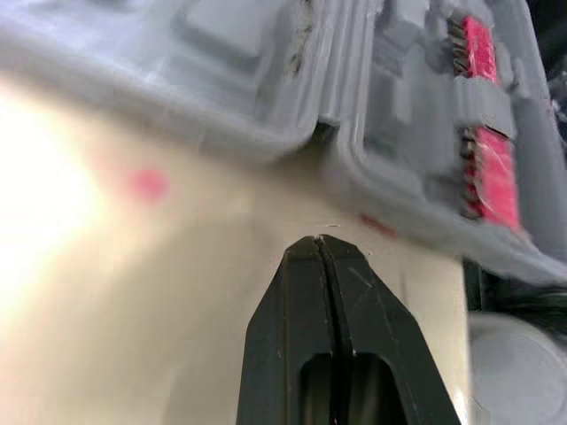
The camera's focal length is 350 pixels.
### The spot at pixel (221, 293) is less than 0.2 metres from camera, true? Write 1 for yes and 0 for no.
1

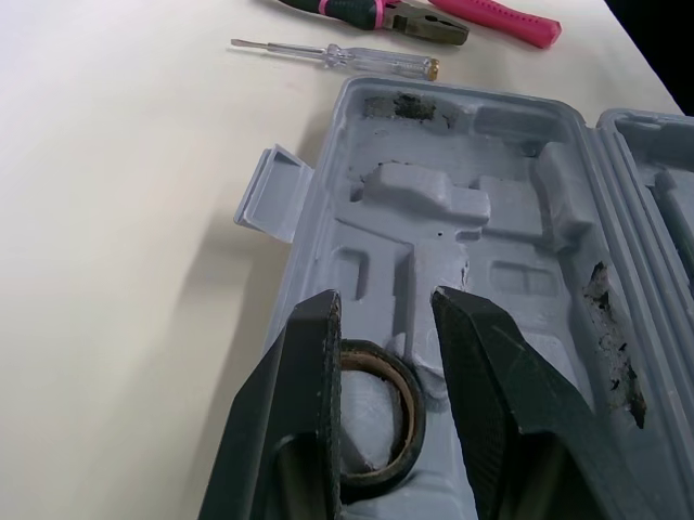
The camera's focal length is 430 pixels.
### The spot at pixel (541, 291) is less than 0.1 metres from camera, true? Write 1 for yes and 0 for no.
0

